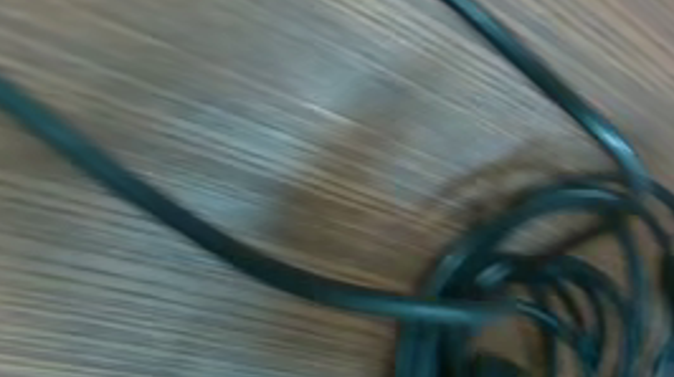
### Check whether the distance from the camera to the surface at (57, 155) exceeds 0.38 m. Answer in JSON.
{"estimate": false}

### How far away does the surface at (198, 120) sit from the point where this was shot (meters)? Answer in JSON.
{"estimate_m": 0.174}

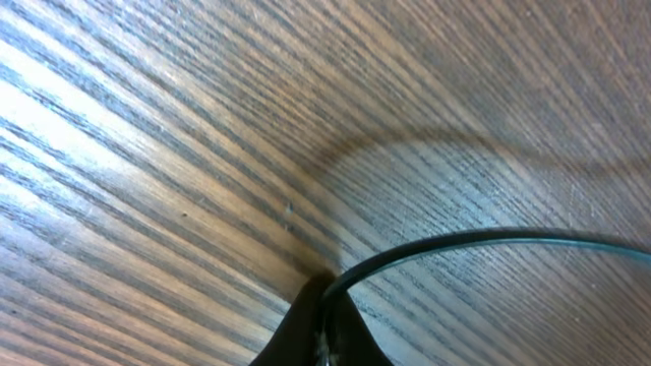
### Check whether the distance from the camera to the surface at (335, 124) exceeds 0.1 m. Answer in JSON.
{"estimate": false}

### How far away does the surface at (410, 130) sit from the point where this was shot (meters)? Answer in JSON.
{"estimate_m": 0.081}

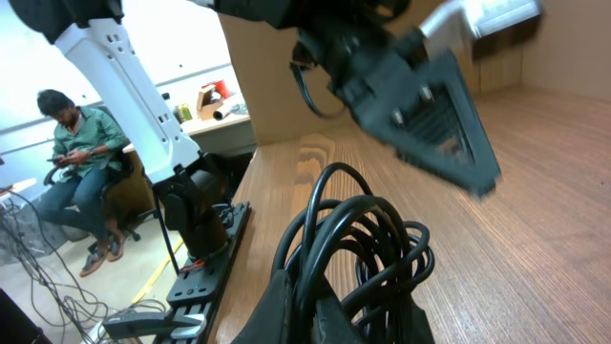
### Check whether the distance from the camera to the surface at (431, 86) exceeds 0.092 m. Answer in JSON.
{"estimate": true}

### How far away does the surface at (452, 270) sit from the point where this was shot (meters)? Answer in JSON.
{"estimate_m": 0.350}

